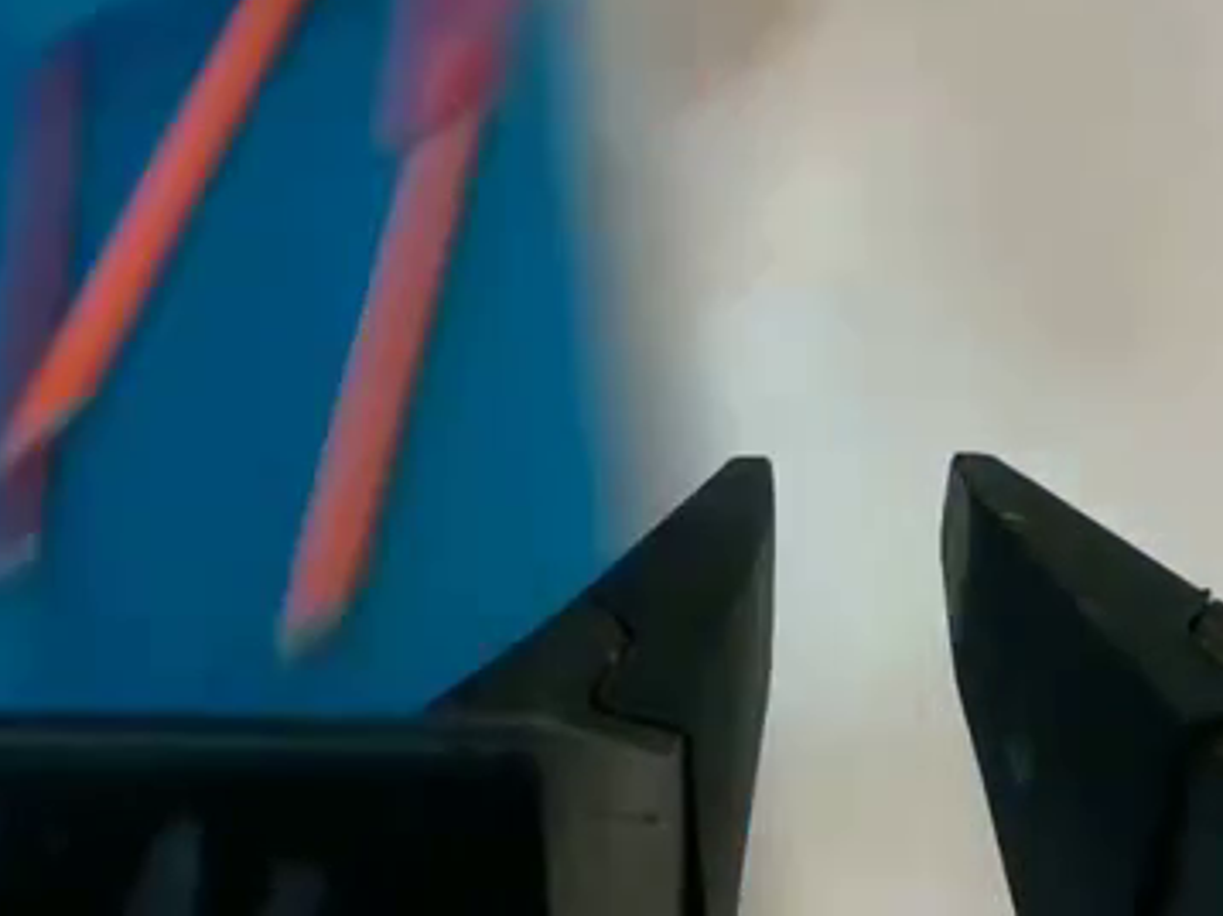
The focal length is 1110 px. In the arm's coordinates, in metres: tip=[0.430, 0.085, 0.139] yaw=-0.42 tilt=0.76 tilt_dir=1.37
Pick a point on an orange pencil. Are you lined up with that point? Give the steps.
Orange pencil: at (223, 90)
Where the gripper would land if lowered straight down: (949, 646)
Error right in the image ≈ -0.195 m
Error up in the image ≈ 0.156 m
Image right, in the arm's axes = (cos(yaw), sin(yaw)) = (cos(-0.42), sin(-0.42)) = (0.913, -0.408)
Image up, in the arm's axes = (-sin(yaw), cos(yaw)) = (0.408, 0.913)
Move = error right × image right + error up × image up = -0.195 × (0.913, -0.408) + 0.156 × (0.408, 0.913) = (-0.114, 0.222) m
Target = tip + move = (0.430, 0.085) + (-0.114, 0.222) = (0.316, 0.307) m
Length of the move = √((-0.114)² + 0.222²) = 0.250 m
Lined up (within 0.02 m)? 0.250 ≥ 0.02, so no
